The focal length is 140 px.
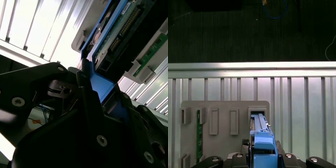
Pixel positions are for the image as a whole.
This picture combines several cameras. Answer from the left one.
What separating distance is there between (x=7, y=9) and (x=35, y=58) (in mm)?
110

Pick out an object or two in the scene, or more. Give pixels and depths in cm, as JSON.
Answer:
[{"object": "blue carrier", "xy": [102, 85], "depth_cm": 13.1}]

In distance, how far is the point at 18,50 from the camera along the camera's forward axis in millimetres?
316

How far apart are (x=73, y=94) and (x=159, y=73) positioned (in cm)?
31.0

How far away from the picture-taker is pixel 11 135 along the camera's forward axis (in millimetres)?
64

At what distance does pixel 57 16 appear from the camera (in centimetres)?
27.9

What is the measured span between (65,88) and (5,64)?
133.7 centimetres

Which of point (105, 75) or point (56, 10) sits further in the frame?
point (56, 10)

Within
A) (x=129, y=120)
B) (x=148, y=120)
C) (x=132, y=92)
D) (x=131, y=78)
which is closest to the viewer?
(x=129, y=120)

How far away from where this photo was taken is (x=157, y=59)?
322mm

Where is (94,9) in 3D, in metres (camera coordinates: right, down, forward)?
(0.020, -0.144, 0.265)

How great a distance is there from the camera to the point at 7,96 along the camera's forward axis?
6.8 cm

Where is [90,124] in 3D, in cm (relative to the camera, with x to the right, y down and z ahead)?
(0.3, 2.1, 7.0)

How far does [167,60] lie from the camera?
327 millimetres

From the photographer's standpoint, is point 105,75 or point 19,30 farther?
point 19,30

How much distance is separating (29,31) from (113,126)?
286 mm

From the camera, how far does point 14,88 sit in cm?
7.5

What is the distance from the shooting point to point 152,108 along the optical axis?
1.348 ft
